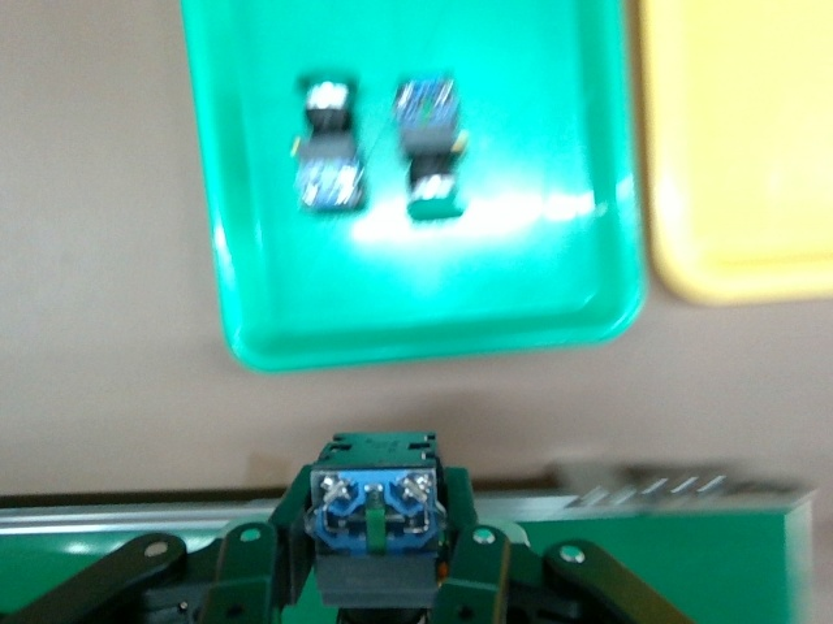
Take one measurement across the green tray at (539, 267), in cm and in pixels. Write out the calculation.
True size ≈ 25.1 cm
Edges: (206, 187), (633, 155)
Size in the image = √((633 - 206)² + (187 - 155)²) = 428 px
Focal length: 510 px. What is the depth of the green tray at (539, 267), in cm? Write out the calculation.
Distance = focal length · true size / size in the image = 510 · 25.1 / 428 = 29.9 cm
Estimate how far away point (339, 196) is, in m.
0.295
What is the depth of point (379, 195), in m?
0.321
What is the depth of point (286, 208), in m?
0.326
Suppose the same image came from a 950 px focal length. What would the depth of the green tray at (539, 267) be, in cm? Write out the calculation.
Distance = focal length · true size / size in the image = 950 · 25.1 / 428 = 55.7 cm
